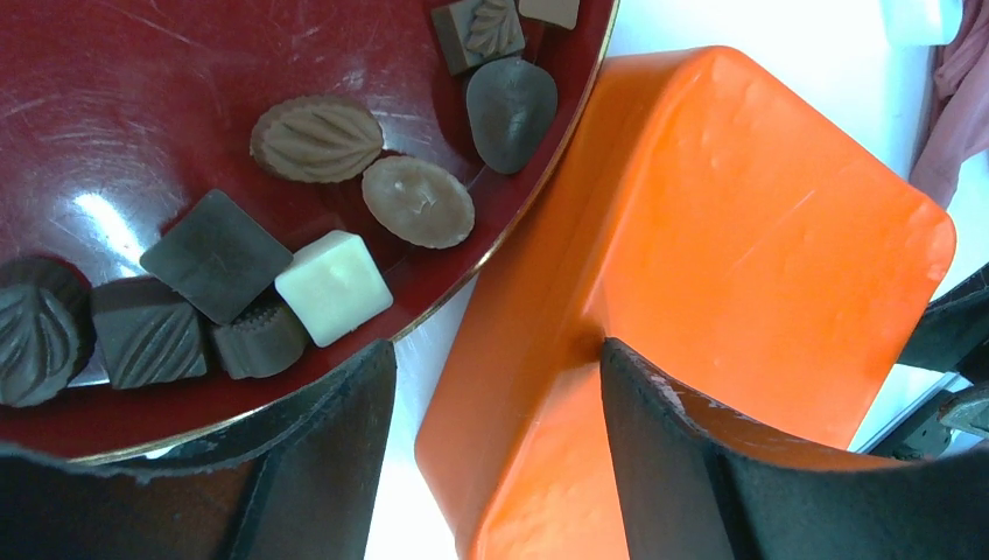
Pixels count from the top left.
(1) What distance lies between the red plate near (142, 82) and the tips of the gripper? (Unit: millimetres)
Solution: 115 mm
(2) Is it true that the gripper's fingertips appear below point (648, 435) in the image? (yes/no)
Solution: no
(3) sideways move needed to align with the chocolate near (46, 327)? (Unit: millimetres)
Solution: left 109 mm
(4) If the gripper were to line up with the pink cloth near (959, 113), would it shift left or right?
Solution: right
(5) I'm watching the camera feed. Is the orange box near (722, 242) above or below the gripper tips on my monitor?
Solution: above
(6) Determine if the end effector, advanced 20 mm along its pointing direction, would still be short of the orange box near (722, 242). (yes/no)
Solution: yes
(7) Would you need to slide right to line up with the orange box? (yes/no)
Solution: yes
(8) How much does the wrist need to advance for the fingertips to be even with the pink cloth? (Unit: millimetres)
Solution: 169 mm
